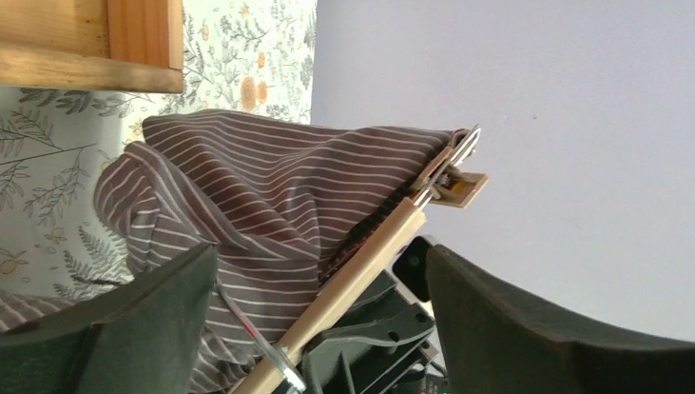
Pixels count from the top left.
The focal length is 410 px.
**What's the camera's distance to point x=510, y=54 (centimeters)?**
71.0cm

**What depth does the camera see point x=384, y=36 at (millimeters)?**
742mm

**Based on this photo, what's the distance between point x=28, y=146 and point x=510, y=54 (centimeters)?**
70.4cm

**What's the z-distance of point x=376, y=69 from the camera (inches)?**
29.6in

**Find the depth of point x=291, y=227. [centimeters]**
20.4cm

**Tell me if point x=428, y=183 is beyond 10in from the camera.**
nope

